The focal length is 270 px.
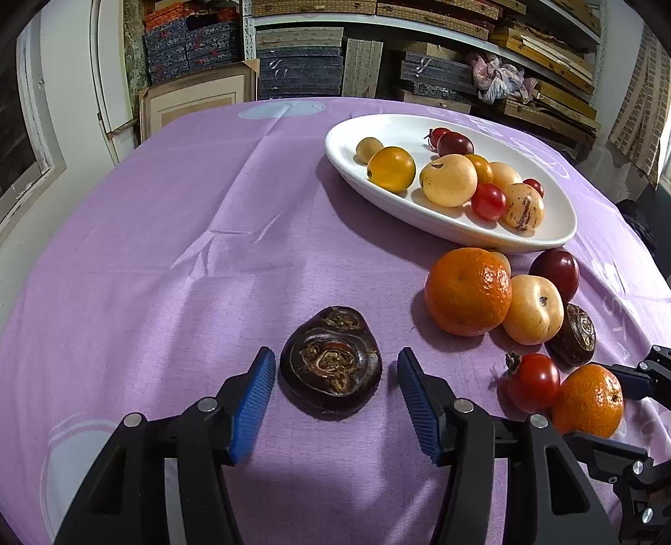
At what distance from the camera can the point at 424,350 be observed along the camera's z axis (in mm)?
131

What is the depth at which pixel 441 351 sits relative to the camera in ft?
0.427

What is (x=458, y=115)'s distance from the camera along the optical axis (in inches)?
19.79

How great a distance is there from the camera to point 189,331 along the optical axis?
134 millimetres

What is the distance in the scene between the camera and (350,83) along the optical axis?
1049 mm

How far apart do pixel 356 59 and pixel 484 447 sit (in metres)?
1.364

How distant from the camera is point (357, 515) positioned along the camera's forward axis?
7.7 centimetres

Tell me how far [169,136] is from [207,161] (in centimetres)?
21.4

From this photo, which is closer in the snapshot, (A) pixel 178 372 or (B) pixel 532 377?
(B) pixel 532 377

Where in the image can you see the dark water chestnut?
[330,363]

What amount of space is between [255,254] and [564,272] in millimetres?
208

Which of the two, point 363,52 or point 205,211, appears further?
point 363,52

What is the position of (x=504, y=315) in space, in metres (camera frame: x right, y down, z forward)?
(0.085, 0.021, 0.117)

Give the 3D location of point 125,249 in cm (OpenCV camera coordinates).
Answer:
(-17.8, -2.2, 17.8)

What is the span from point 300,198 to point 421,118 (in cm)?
21.8

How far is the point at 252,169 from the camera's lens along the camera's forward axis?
0.257 metres

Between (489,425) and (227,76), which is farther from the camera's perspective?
(227,76)

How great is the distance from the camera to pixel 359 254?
0.176m

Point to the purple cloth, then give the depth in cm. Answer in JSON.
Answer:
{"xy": [160, 249], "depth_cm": 17.7}
